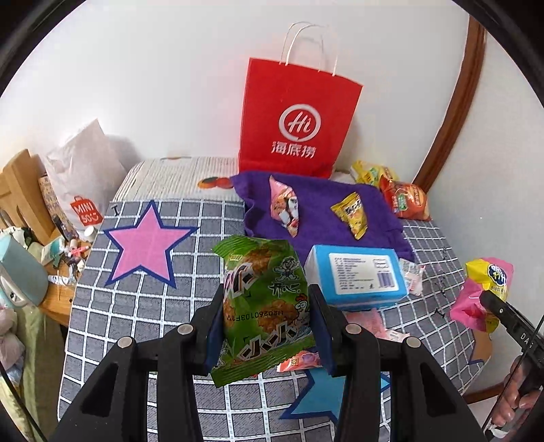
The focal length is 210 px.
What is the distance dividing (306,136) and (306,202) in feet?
0.467

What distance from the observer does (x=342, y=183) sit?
469 mm

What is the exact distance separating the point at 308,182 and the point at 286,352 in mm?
409

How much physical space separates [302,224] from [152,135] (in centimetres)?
44.2

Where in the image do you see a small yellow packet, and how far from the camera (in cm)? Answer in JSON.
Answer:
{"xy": [354, 214], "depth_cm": 38.4}

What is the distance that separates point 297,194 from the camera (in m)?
0.450

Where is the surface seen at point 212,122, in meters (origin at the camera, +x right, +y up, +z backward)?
(-0.139, 0.283, -0.453)

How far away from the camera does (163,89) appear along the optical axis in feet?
1.169

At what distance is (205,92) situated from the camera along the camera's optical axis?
38.8 cm

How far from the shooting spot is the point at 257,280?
0.305ft

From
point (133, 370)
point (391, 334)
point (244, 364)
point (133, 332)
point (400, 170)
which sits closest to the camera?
point (133, 370)

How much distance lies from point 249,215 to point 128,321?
0.254 metres

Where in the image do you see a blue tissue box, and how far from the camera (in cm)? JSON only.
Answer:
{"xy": [357, 275], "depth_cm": 27.3}

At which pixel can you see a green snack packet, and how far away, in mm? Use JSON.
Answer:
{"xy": [264, 306], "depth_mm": 90}

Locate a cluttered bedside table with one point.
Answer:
[41,265]

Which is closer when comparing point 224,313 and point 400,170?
point 224,313

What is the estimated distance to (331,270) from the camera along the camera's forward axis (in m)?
0.273

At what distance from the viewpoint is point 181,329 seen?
72mm

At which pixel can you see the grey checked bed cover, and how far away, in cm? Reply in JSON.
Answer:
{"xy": [136, 306], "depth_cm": 24.4}

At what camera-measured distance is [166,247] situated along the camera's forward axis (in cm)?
31.9

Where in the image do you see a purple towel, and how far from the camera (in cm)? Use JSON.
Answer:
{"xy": [323, 218], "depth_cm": 42.0}

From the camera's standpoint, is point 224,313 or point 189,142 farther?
point 189,142

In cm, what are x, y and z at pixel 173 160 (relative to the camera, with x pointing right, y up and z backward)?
(-25.0, 19.9, -48.5)
